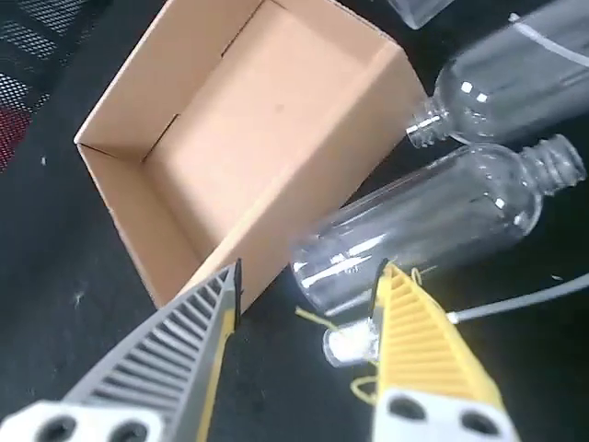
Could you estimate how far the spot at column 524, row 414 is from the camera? Around 164 mm.
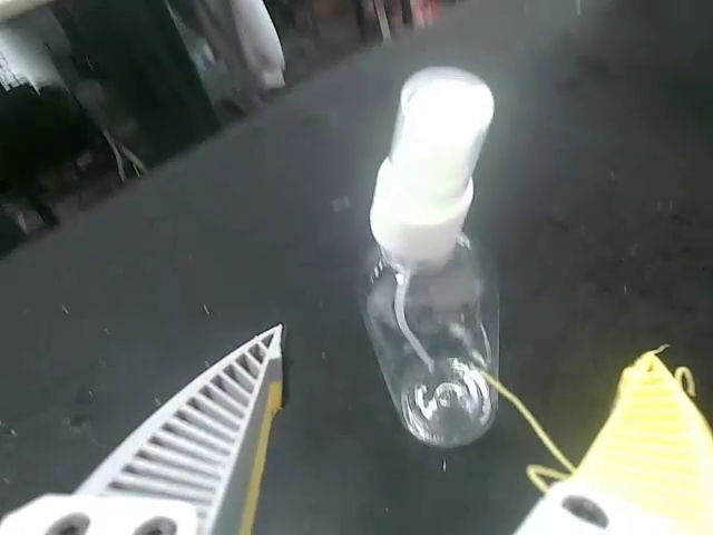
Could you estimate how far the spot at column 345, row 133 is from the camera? Around 379 mm.
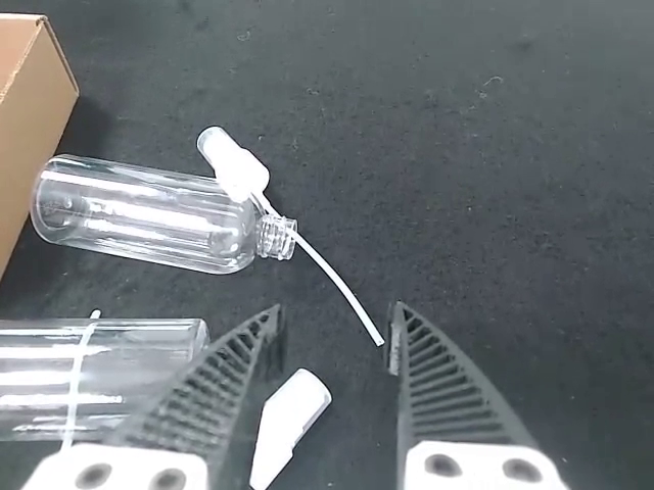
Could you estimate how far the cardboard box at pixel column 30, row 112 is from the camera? Around 238 mm.
